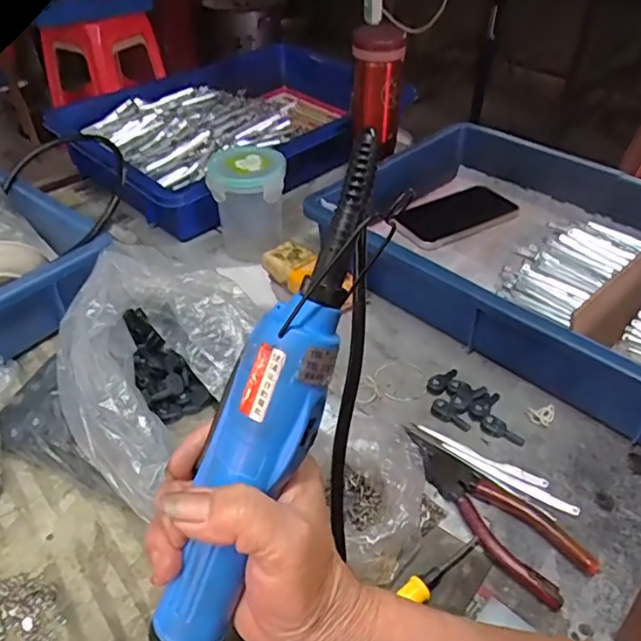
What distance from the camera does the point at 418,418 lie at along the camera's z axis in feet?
1.489

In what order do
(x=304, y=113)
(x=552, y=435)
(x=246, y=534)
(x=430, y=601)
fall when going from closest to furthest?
(x=246, y=534) < (x=430, y=601) < (x=552, y=435) < (x=304, y=113)

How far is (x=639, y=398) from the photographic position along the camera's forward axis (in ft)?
1.290

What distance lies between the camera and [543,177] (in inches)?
24.83

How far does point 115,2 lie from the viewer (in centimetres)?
167.3

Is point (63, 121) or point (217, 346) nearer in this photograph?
point (217, 346)

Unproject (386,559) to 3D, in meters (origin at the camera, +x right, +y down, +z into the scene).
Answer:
(0.040, 0.145, 0.340)

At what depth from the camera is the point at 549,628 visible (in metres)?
0.335

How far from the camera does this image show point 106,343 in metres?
0.418

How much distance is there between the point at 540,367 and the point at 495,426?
0.062 metres

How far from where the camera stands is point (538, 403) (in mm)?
463

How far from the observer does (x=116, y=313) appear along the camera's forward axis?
1.431 ft

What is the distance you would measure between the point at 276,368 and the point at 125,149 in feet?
1.885

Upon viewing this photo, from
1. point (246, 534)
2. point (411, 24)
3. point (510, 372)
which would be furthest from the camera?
point (411, 24)

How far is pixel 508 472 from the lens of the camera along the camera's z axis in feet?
1.353

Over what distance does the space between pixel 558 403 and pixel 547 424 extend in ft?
0.075

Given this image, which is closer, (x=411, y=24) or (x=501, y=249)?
(x=501, y=249)

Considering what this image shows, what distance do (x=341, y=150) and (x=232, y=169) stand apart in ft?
0.743

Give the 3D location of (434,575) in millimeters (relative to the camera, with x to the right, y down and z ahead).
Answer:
(71, 159, 351)

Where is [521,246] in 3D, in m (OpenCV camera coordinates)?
(0.215, -0.079, 0.599)

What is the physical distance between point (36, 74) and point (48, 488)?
206.0 cm

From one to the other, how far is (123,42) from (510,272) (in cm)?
169.9

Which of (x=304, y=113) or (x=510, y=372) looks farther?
(x=304, y=113)
